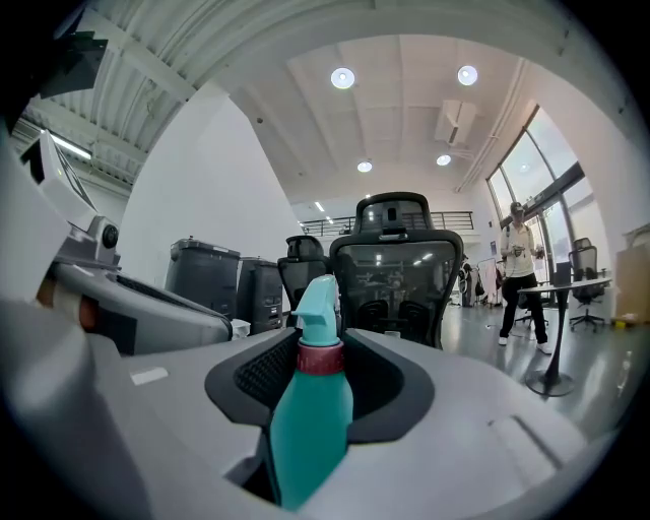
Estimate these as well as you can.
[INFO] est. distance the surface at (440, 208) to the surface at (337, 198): 158 inches
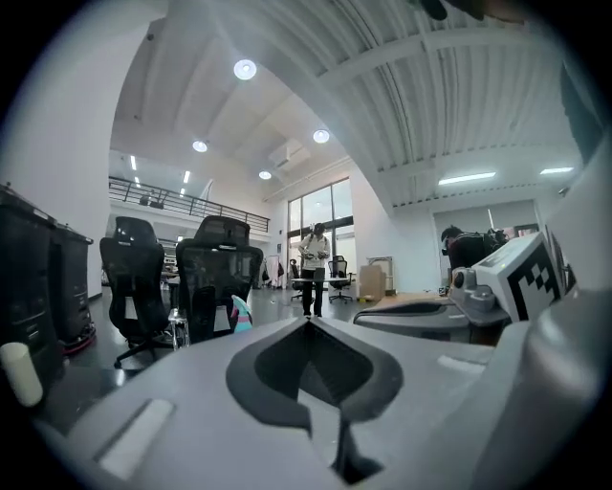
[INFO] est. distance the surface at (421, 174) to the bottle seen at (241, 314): 137 inches
